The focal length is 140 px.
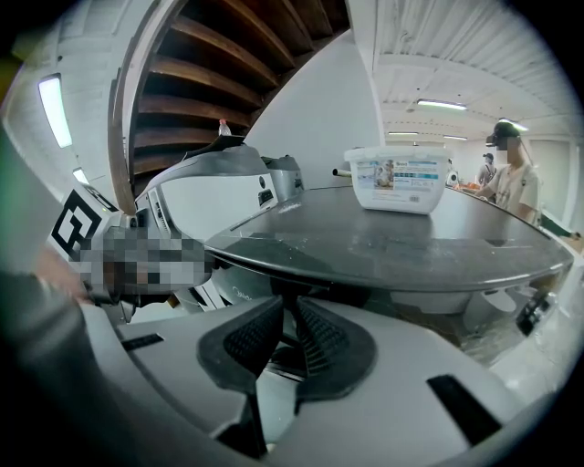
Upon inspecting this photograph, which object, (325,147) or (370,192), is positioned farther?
(325,147)

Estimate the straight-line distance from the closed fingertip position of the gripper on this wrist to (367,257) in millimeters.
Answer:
78

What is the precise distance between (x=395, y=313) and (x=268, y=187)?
63.3cm

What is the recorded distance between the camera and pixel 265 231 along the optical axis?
0.183 meters

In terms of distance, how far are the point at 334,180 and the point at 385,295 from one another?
1445 millimetres

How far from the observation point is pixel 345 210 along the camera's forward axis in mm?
220

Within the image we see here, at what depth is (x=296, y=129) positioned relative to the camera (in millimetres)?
1239

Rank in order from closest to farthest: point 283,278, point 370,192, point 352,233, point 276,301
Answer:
point 276,301 < point 283,278 < point 352,233 < point 370,192

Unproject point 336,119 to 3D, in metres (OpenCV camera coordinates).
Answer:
(0.422, -1.077, 1.086)

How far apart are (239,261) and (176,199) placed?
1.364ft

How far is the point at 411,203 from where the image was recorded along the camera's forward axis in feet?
0.534

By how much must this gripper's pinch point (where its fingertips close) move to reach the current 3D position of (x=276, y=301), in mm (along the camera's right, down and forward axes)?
(-5, -1, -11)

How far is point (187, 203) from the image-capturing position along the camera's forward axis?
37.1cm

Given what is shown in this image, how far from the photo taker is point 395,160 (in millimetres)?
154

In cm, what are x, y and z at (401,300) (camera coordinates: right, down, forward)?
(8.9, 5.7, 8.8)

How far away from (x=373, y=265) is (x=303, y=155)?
4.894 ft

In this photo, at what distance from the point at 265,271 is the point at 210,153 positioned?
0.469 metres

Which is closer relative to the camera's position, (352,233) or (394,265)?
(394,265)

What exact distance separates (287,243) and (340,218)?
88mm

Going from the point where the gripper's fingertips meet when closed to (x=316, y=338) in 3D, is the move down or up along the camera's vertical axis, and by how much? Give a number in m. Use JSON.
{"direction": "down", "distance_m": 0.020}

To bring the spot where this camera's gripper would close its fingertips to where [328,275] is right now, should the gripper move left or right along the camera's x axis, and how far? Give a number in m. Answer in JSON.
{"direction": "right", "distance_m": 0.036}

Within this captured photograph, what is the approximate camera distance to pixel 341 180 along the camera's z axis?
1.339 m

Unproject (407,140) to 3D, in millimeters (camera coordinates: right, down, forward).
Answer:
(3645, -2868, 3135)

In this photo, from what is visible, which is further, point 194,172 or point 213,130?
point 213,130

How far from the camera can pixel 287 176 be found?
1.038 metres

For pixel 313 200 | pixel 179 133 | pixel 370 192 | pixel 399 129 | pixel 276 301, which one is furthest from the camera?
pixel 399 129

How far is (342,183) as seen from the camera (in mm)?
1354
